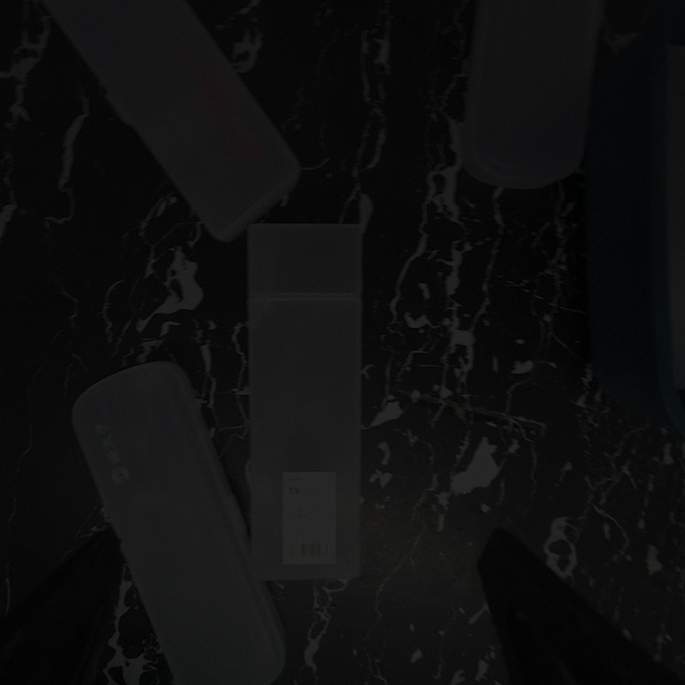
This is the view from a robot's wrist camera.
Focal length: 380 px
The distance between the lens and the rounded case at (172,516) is 24.8 cm.
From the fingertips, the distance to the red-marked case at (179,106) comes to 23.4 cm.
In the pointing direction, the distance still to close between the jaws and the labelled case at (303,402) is 13.3 cm.
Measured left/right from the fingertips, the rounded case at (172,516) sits 8.6 cm to the left.
